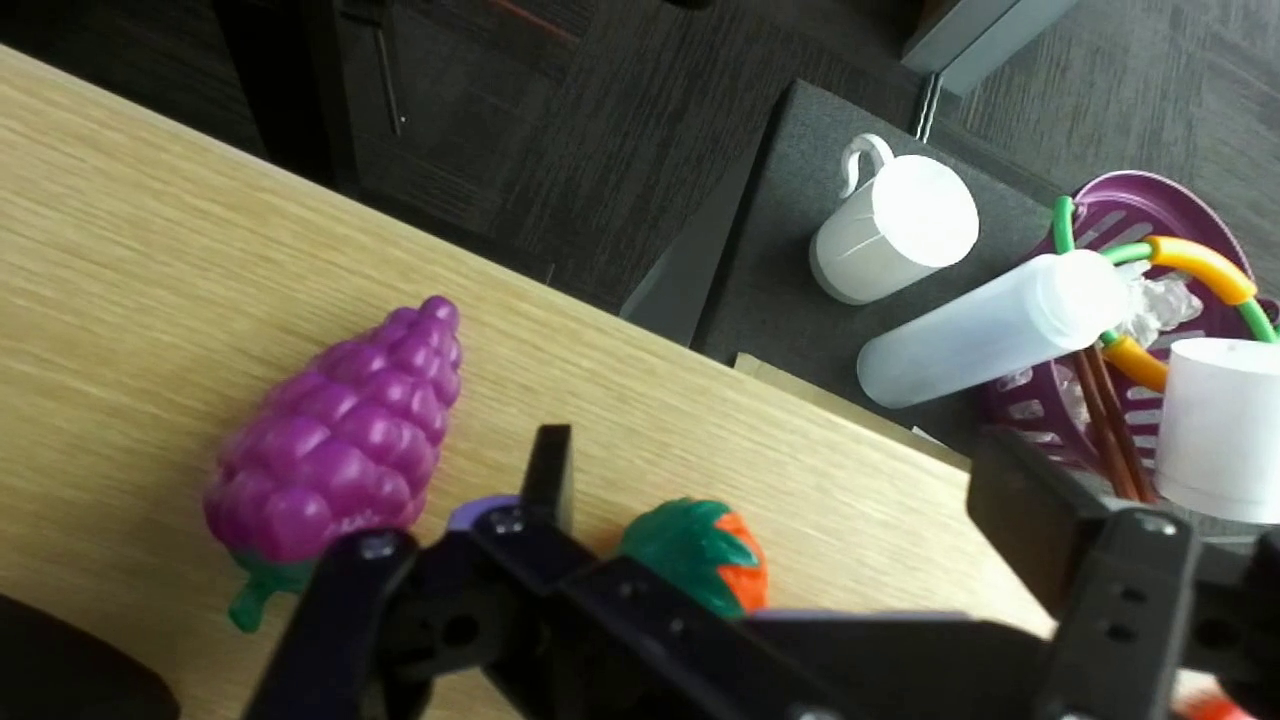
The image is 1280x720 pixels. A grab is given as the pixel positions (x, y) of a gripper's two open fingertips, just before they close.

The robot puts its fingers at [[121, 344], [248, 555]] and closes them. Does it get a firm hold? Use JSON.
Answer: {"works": false, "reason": "finger_hits_object"}

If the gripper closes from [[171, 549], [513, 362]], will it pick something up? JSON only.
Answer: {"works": true}

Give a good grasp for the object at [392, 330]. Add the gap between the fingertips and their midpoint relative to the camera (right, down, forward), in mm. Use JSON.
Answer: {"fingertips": [[277, 339], [442, 556]], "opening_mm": 68, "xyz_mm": [-69, 21, 182]}

